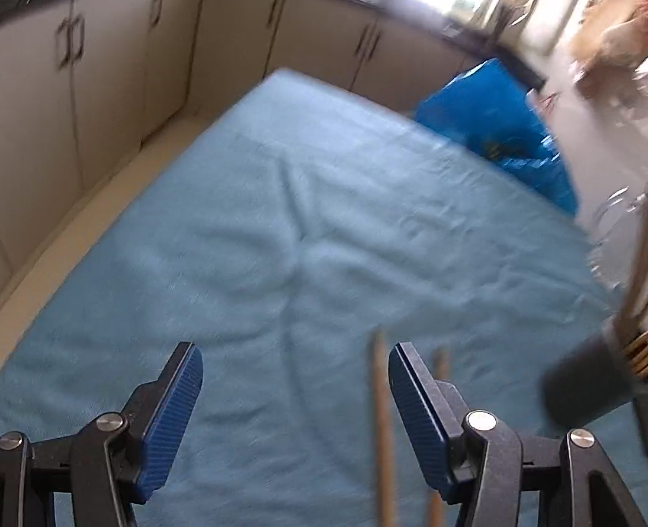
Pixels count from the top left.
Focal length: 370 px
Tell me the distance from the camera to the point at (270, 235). 29.5cm
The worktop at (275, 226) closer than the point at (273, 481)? No
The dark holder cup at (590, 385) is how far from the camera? 23.7cm
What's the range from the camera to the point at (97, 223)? 106.7cm
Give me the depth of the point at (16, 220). 73.1cm
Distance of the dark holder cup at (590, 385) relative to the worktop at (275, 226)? 30.9cm
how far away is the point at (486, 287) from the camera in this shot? 35.1cm
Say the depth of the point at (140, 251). 24.0cm
